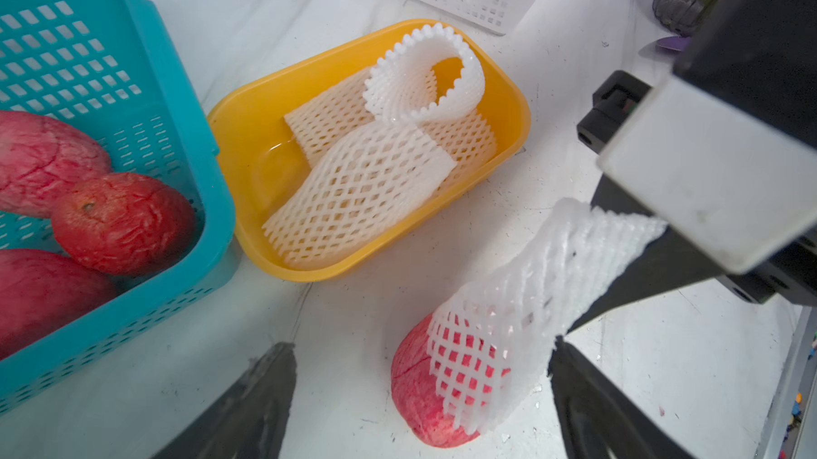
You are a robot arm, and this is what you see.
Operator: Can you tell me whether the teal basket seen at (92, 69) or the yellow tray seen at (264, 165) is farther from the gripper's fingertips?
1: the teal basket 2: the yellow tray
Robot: 1
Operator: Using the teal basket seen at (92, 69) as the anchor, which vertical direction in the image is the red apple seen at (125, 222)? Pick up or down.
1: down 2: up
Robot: 1
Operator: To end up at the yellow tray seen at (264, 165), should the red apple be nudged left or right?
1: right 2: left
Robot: 1
